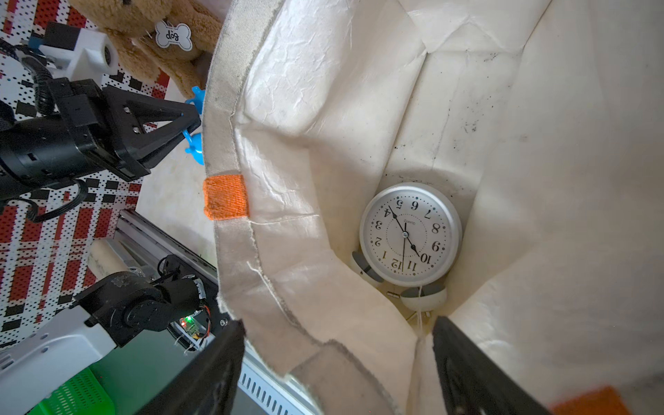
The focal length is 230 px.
Operator: Where along the depth axis is the silver twin-bell alarm clock, counting from the camera?
(1) 25 cm
(2) 16 cm
Robot: 1
Operator: left or right for the silver twin-bell alarm clock
(1) right
(2) left
Robot: 1
